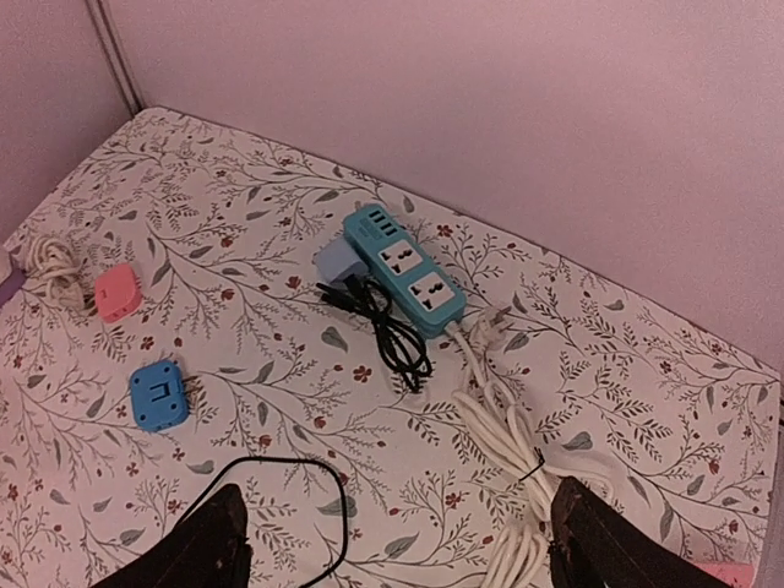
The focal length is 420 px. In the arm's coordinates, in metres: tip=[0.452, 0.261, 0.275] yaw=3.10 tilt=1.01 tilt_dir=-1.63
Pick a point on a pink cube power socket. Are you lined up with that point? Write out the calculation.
Pink cube power socket: at (118, 294)
Going straight down, the gripper lands at: (390, 525)
Offset right in the picture ≈ -0.309 m
Offset up in the picture ≈ 0.215 m
Picture right, in the arm's axes = (cos(yaw), sin(yaw)) = (cos(3.10), sin(3.10)) = (-0.999, 0.042)
Picture up, in the arm's axes = (-sin(yaw), cos(yaw)) = (-0.042, -0.999)
Move = offset right × picture right + offset up × picture up = -0.309 × (-0.999, 0.042) + 0.215 × (-0.042, -0.999) = (0.300, -0.228) m
Goal = tip + move = (0.452, 0.261) + (0.300, -0.228) = (0.752, 0.033) m
Distance to move = √(0.300² + (-0.228)²) = 0.377 m
Lined up (within 0.02 m)? 0.377 ≥ 0.02, so no
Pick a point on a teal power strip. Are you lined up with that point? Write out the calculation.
Teal power strip: at (423, 290)
Going straight down, the gripper lands at: (390, 525)
Offset right in the picture ≈ 0.032 m
Offset up in the picture ≈ 0.212 m
Picture right, in the arm's axes = (cos(yaw), sin(yaw)) = (cos(3.10), sin(3.10)) = (-0.999, 0.042)
Picture up, in the arm's axes = (-sin(yaw), cos(yaw)) = (-0.042, -0.999)
Move = offset right × picture right + offset up × picture up = 0.032 × (-0.999, 0.042) + 0.212 × (-0.042, -0.999) = (-0.041, -0.210) m
Goal = tip + move = (0.452, 0.261) + (-0.041, -0.210) = (0.411, 0.051) m
Distance to move = √((-0.041)² + (-0.210)²) = 0.214 m
Lined up (within 0.02 m)? 0.214 ≥ 0.02, so no
